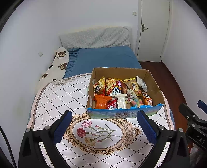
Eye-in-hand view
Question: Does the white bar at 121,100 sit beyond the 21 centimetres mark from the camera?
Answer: Yes

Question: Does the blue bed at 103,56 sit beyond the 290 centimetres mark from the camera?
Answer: No

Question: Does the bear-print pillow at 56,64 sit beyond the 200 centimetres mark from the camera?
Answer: No

